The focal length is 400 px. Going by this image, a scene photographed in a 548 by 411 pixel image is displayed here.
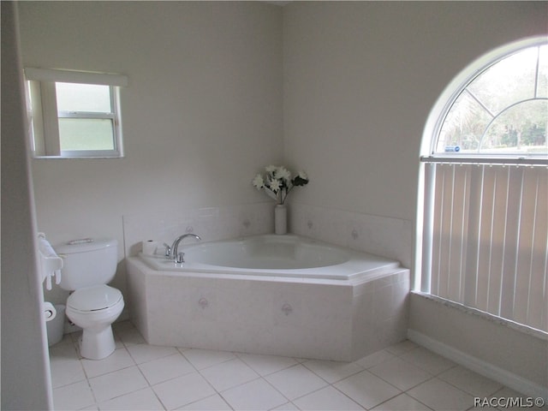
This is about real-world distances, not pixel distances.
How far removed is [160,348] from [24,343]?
2.16m

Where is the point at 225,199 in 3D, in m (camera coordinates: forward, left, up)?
(3.70, 0.45, 0.05)

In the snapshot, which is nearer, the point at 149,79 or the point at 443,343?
the point at 443,343

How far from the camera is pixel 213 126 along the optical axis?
11.6ft

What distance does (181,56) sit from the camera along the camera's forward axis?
3332 millimetres

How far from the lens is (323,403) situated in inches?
86.0

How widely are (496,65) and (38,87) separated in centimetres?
303

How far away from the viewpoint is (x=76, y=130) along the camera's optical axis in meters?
3.04

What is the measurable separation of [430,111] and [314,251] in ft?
4.88

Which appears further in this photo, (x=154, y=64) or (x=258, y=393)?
(x=154, y=64)

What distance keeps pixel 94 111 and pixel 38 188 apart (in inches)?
28.0

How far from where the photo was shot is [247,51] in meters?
3.66

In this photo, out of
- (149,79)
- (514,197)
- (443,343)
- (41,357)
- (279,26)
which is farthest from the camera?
(279,26)

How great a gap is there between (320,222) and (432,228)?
3.60 ft

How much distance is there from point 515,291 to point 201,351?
2.02 m

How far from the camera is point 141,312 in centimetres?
296

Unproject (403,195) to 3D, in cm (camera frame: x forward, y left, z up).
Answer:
(287, -93, 7)

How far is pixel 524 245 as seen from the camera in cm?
223

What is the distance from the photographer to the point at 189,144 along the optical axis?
345cm

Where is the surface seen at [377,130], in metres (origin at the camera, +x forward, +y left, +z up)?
(3.02, -0.78, 0.57)

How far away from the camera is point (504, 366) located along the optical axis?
2.37 m

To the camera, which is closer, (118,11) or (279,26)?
(118,11)

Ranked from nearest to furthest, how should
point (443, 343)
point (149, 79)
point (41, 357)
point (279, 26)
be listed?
point (41, 357) → point (443, 343) → point (149, 79) → point (279, 26)
